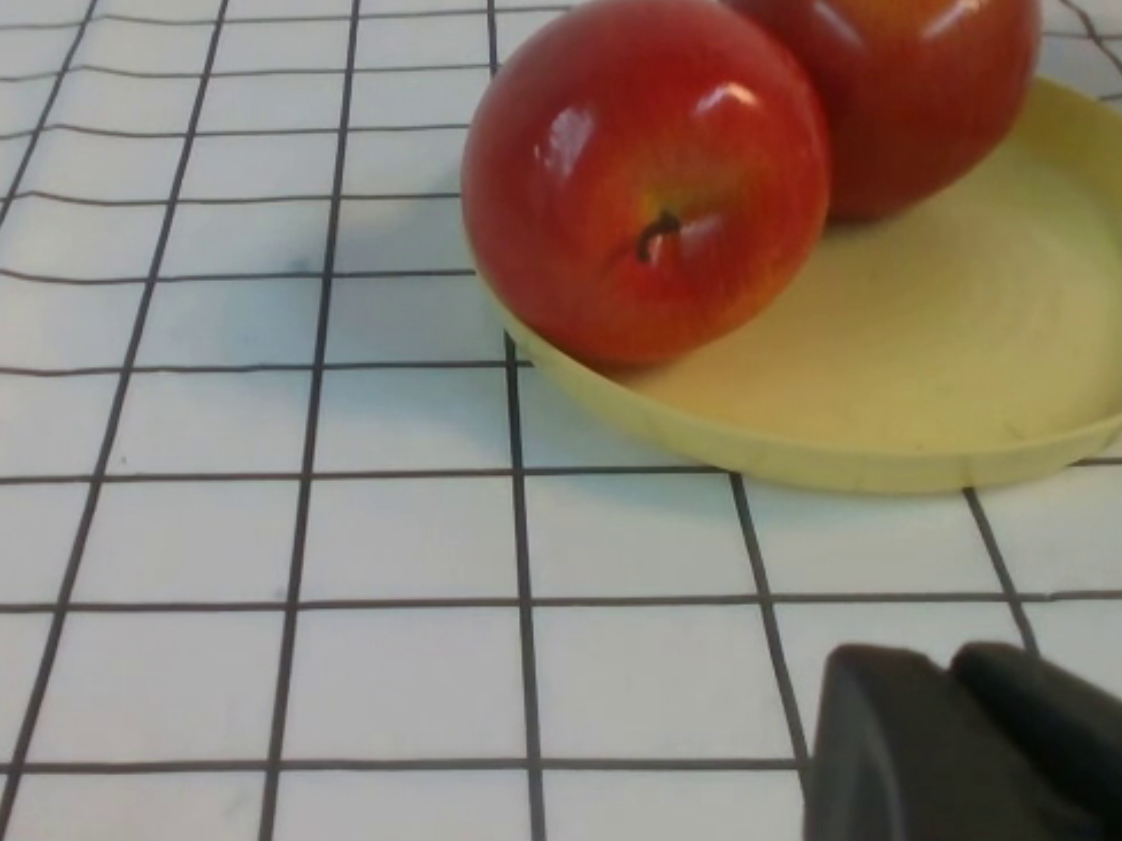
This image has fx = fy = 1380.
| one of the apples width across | 78 millimetres |
